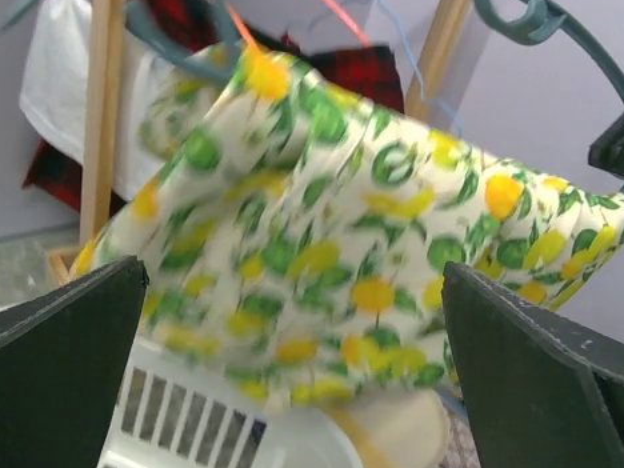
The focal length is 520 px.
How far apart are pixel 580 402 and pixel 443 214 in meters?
0.164

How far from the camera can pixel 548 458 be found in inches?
3.26

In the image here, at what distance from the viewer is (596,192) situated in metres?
0.794

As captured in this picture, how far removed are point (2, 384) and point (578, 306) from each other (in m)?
0.911

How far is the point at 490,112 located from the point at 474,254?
715mm

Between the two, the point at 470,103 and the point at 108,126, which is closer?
the point at 108,126

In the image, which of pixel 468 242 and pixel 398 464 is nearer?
pixel 468 242

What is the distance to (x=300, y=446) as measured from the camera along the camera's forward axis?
1.702 feet

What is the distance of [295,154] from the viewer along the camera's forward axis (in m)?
0.213

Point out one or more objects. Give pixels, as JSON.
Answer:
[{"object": "lemon garment", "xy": [340, 244]}]

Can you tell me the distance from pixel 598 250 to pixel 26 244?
0.789m

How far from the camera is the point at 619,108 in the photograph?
0.746 metres

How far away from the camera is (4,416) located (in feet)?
0.276

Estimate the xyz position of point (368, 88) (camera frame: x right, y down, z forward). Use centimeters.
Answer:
(6.1, -15.7, 55.7)

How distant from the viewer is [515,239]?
0.261 metres

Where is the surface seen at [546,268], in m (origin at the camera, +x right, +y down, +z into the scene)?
(0.127, 0.019, 0.284)

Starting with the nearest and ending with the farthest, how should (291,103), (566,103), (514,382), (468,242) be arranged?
(514,382) < (291,103) < (468,242) < (566,103)

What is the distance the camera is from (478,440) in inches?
4.65
